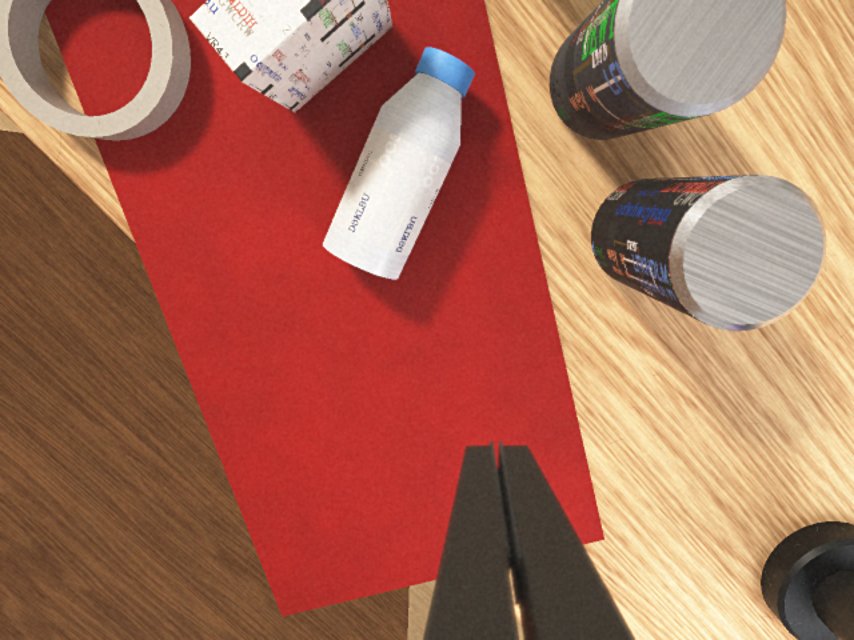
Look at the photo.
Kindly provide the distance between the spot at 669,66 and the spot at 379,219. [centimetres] 15.1 cm.
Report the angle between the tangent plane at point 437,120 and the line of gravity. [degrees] 60 deg.
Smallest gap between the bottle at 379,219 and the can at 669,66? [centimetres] 4.5 cm.
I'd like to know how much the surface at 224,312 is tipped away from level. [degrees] 0 deg.
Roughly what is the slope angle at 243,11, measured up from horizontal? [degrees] 0 deg.
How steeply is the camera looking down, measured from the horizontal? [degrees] 77 deg.
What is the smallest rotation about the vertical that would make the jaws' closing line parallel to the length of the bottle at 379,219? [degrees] 63 deg.
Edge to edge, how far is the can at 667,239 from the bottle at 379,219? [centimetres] 9.4 cm.
